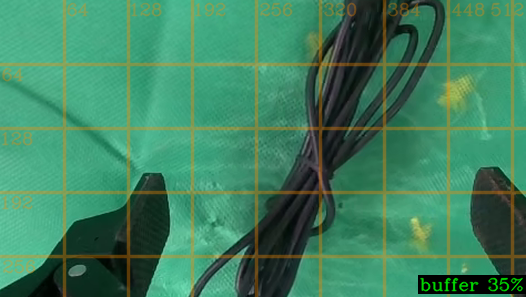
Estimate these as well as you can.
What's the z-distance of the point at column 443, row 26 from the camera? Approx. 17.3 cm.
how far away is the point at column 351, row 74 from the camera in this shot Approx. 15.9 cm.
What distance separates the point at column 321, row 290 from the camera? Approx. 18.3 cm.
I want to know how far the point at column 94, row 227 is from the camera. Approx. 11.8 cm.
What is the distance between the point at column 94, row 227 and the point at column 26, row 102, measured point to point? Approx. 6.1 cm.
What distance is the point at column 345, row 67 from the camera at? Approx. 15.8 cm.
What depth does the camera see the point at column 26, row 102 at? Approx. 15.6 cm.
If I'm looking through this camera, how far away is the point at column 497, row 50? Approx. 17.8 cm.
